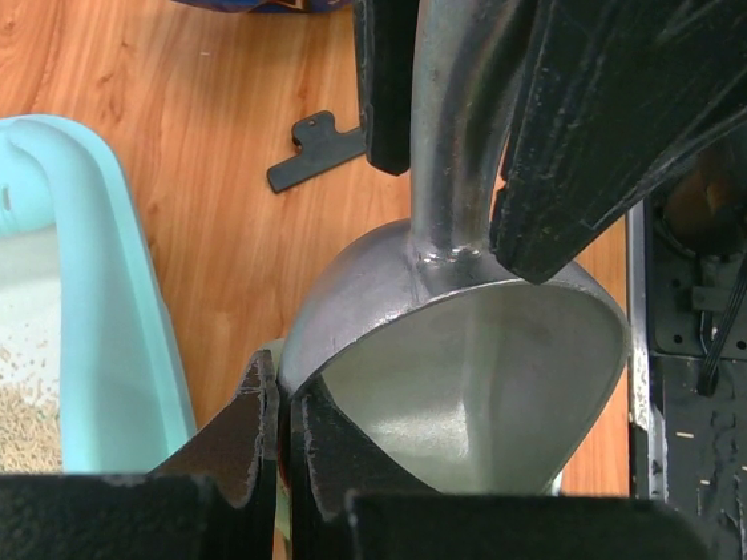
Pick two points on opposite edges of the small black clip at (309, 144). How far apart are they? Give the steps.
Actual span: about 4.7 cm
Edge pixels: (299, 122), (323, 172)
Span in pixels = sqrt((323 - 299)^2 + (172 - 122)^2) = 55 px
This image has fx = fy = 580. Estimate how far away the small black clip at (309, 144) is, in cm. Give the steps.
Distance from the camera = focal length * actual span / span in pixels = 580 * 4.7 / 55 = 49.6 cm
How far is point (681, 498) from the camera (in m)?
0.375
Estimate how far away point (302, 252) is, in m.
0.454
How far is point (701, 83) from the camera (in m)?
0.070
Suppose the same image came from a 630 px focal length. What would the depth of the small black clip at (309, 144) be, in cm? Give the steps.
Distance from the camera = focal length * actual span / span in pixels = 630 * 4.7 / 55 = 53.8 cm
